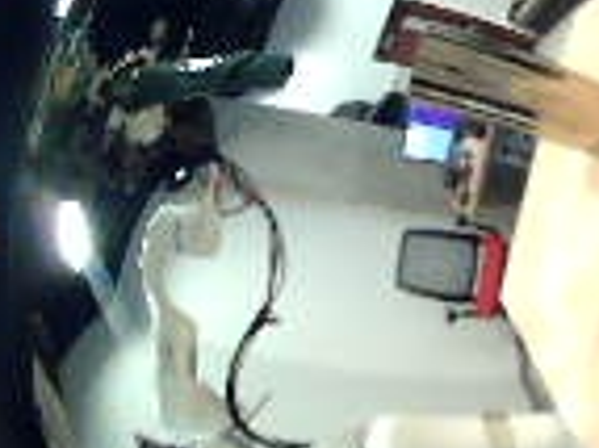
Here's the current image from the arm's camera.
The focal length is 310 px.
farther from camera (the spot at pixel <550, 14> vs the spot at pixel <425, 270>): the spot at pixel <550, 14>
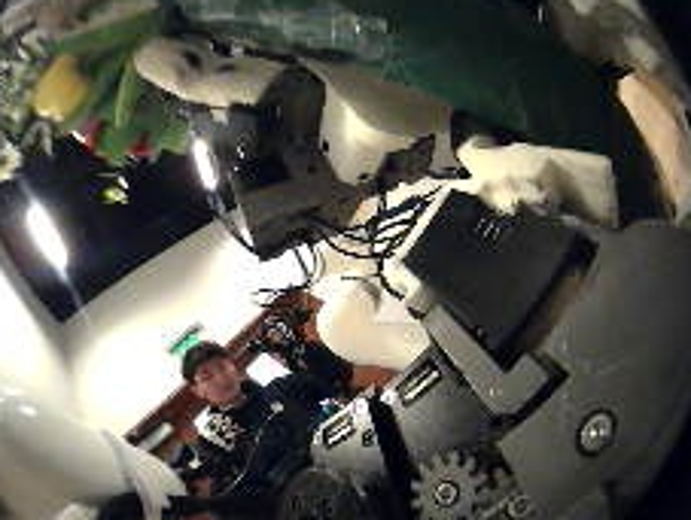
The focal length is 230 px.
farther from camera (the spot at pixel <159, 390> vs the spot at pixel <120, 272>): the spot at pixel <120, 272>
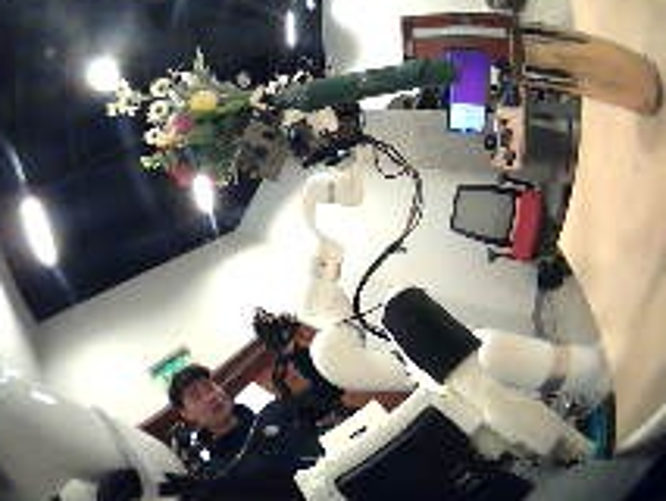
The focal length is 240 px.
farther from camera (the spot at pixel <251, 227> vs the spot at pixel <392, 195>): the spot at pixel <251, 227>
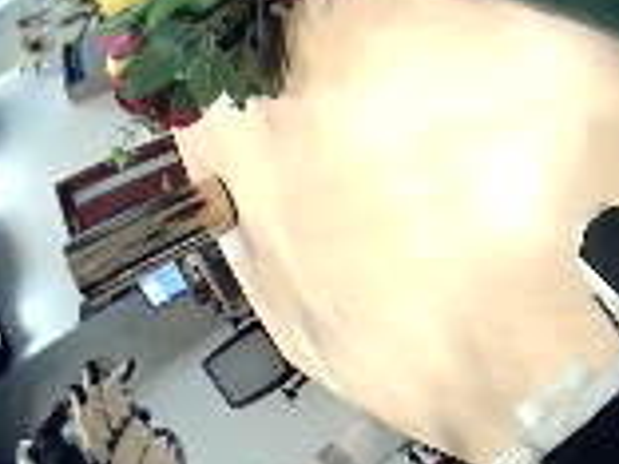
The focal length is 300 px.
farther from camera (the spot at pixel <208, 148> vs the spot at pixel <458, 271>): the spot at pixel <208, 148>
